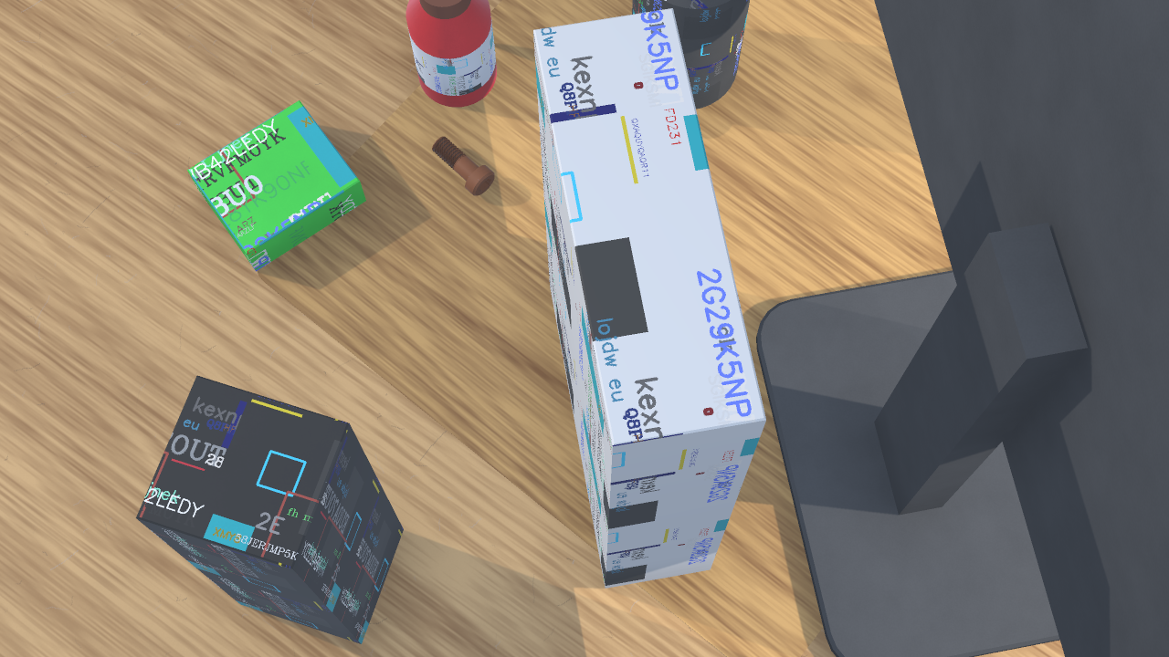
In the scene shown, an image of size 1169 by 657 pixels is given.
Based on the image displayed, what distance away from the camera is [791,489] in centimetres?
87.7

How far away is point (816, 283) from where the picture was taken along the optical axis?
3.036 feet

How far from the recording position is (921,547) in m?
0.861

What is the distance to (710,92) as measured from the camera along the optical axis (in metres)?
0.944

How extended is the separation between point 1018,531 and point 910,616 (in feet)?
0.258

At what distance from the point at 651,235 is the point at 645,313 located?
0.033 metres

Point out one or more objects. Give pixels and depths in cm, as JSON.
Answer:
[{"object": "box", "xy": [643, 296], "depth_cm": 60.8}]

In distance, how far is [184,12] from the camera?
0.990 meters

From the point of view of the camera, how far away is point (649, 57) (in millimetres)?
644

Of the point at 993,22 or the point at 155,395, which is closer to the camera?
the point at 993,22

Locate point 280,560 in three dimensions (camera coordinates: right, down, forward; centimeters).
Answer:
(-12.8, 9.8, 65.5)

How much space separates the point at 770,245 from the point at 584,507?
195 mm

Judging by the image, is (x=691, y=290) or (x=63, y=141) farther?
(x=63, y=141)

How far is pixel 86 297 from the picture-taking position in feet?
3.031

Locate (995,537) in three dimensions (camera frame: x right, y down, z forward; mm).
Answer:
(227, 116, 863)

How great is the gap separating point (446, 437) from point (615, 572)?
136 mm

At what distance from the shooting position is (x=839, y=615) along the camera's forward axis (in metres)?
0.848

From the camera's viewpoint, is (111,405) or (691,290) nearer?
(691,290)
